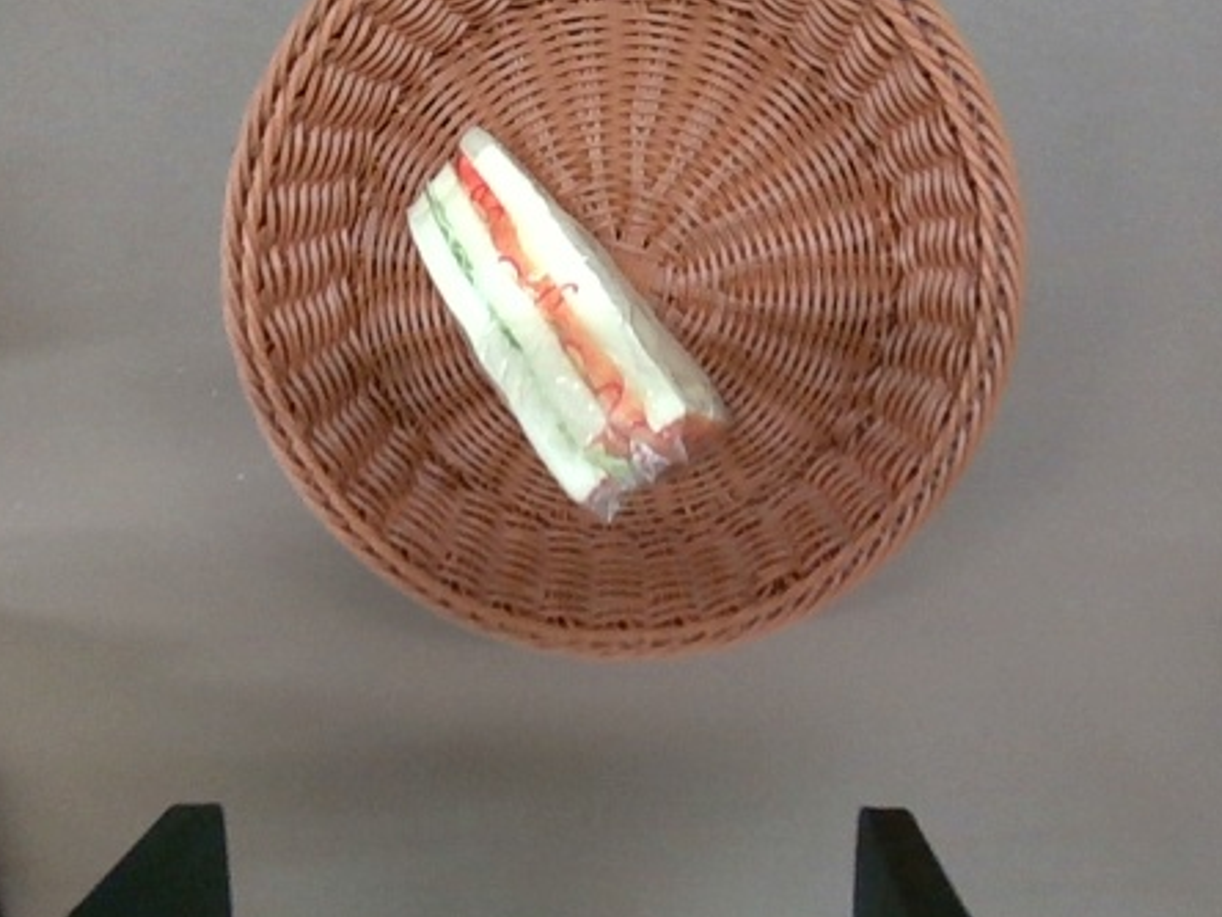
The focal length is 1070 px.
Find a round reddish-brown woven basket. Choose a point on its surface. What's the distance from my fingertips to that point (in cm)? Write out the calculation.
Where the fingertips would meet: at (550, 822), depth ≈ 16.3 cm
Round reddish-brown woven basket: at (832, 218), depth ≈ 41.6 cm
Forward = object depth − fingertip depth = 41.6 − 16.3 = 25.3 cm
Right of the fingertips ≈ 9.1 cm
Down from the fingertips ≈ -15.4 cm
Distance = √(forward² + right² + down²) = √(25.3² + 9.1² + (-15.4)²) = 31.0 cm
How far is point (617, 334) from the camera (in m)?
0.340
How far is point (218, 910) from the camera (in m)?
0.145
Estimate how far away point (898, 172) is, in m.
0.406
